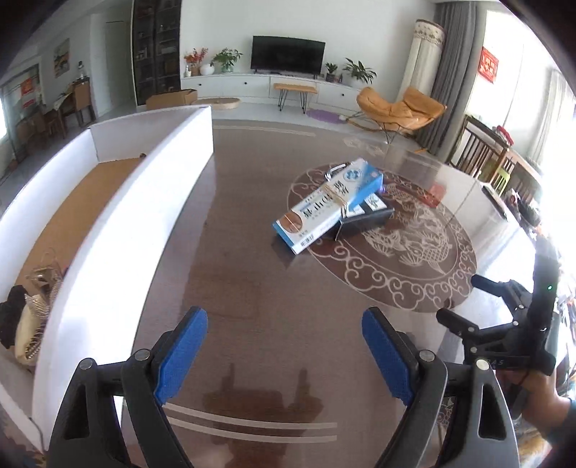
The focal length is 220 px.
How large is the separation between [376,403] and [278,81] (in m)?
3.533

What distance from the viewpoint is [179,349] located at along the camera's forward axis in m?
0.077

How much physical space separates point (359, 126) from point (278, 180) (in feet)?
9.250

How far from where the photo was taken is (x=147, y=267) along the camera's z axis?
232 millimetres

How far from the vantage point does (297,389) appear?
0.589 feet

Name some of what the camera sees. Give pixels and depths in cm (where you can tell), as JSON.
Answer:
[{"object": "long white box", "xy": [119, 230]}, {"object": "black box", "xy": [365, 216], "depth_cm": 31.4}, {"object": "gold hair clip", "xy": [34, 324]}]

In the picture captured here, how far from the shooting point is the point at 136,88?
2603mm

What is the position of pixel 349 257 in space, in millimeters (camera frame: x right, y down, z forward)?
(89, 15, 300)

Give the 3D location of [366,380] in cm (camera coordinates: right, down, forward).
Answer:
(8.6, 13.8, 19.2)

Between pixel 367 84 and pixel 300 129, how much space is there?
3.198 meters

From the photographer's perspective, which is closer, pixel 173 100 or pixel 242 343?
pixel 242 343

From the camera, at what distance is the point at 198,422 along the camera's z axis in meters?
0.147

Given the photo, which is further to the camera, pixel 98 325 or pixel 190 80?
pixel 190 80

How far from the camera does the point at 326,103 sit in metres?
2.829

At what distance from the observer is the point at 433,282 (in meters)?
0.282

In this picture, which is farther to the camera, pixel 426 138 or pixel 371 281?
pixel 426 138

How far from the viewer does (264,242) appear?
311 millimetres

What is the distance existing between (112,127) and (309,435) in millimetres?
615
